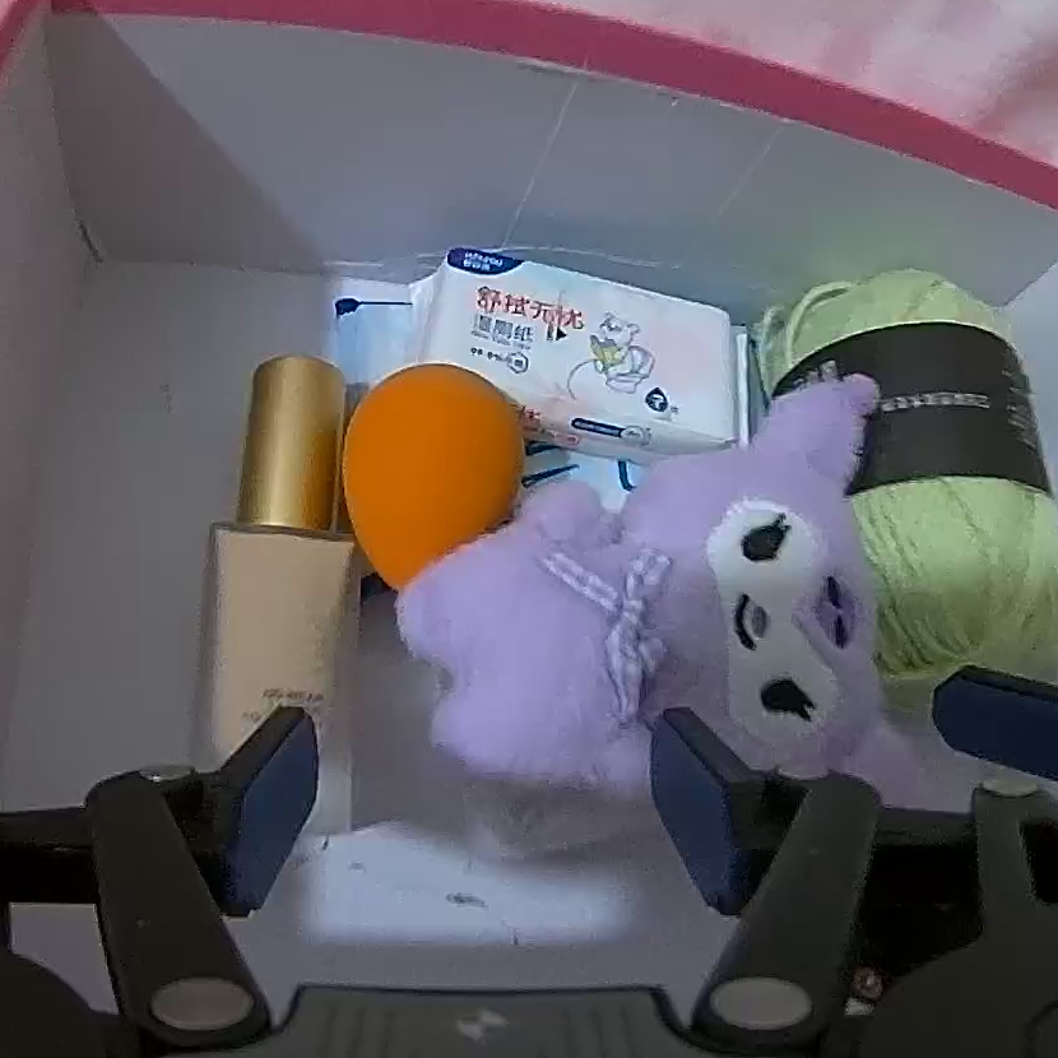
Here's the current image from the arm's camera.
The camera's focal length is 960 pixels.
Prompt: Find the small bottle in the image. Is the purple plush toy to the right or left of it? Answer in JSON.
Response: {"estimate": "right"}

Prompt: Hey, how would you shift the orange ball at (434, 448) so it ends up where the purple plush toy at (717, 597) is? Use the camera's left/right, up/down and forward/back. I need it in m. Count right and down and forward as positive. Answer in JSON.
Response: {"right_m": 0.054, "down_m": 0.029, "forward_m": -0.013}

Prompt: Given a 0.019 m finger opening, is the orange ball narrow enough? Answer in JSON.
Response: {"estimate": false}

